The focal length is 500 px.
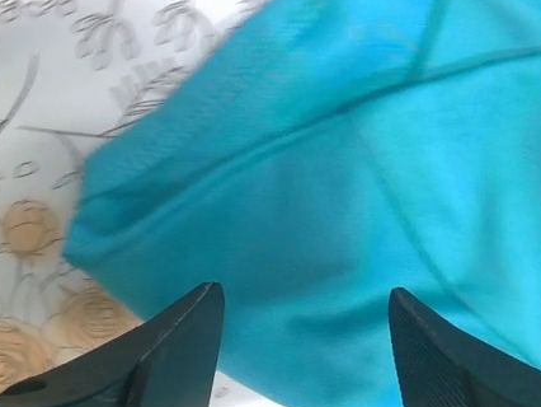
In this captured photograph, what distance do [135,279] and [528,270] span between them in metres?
0.141

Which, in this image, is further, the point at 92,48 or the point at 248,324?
the point at 248,324

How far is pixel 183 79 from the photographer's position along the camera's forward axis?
0.516ft

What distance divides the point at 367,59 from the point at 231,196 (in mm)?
61

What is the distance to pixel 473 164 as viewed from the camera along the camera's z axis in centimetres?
16.9

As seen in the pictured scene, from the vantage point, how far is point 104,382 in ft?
0.252

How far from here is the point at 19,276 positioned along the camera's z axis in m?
0.174

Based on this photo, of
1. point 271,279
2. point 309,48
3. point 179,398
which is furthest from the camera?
point 271,279

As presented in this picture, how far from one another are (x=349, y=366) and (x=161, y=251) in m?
0.083

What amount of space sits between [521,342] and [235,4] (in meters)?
0.159

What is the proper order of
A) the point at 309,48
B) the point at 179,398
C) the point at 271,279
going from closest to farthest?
the point at 179,398 → the point at 309,48 → the point at 271,279

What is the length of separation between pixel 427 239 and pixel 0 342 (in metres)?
0.156

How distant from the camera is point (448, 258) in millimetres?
175

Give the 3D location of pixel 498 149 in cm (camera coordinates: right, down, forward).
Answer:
(7.9, -1.9, 16.8)

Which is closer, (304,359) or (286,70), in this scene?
(286,70)

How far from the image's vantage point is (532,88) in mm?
163

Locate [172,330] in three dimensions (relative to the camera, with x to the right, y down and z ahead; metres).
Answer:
(-0.020, 0.026, 0.104)

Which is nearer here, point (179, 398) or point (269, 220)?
point (179, 398)

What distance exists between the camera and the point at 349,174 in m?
0.165

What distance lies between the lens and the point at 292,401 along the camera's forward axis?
0.191 meters

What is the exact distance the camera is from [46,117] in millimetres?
158

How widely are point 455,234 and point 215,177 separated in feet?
0.280

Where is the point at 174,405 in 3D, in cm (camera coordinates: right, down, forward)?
(-1.9, 4.1, 10.0)
